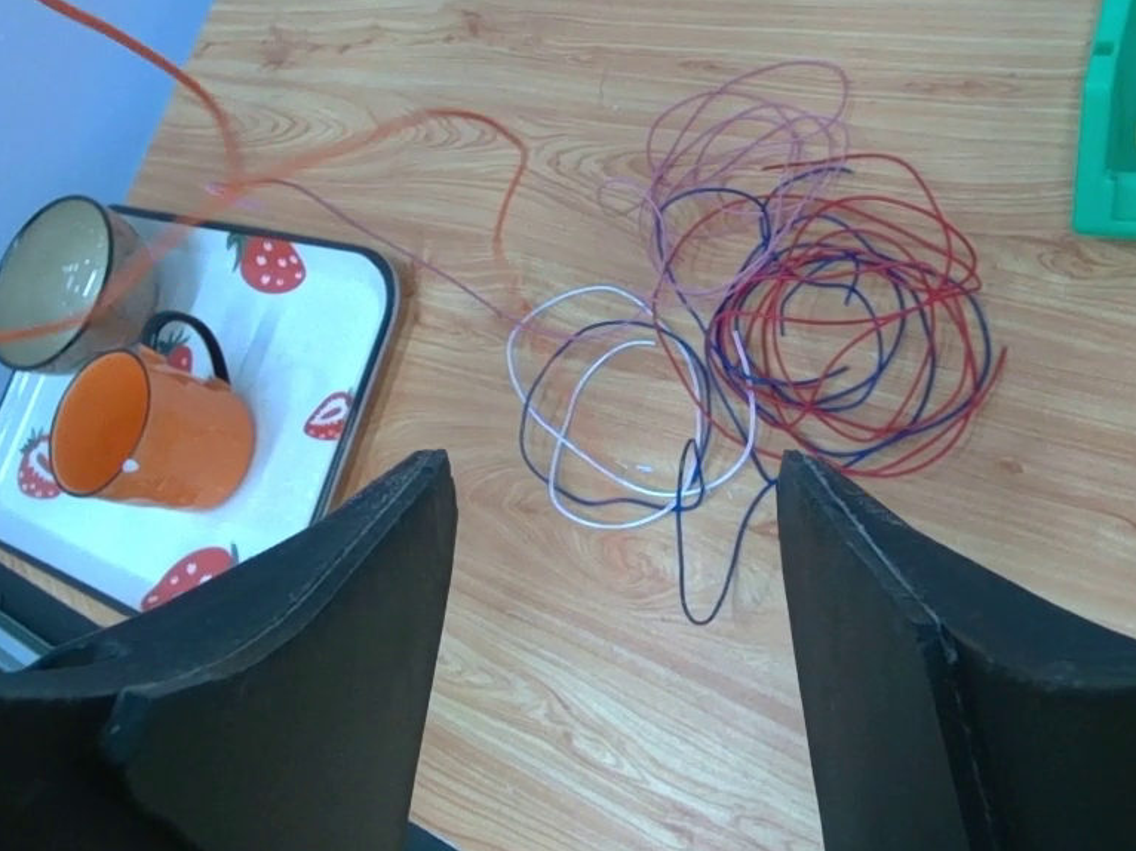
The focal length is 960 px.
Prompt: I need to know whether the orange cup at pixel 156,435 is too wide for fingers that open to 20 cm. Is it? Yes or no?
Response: No

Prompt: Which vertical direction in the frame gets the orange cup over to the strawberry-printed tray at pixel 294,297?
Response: Up

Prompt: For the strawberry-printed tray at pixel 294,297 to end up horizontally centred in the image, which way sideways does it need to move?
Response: Right

